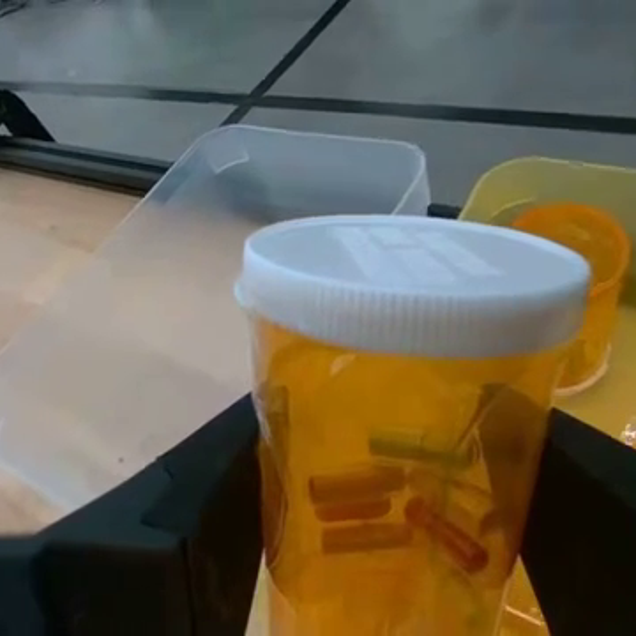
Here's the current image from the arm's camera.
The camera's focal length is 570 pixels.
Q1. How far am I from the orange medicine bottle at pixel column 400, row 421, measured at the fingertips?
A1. About 4.1 cm.

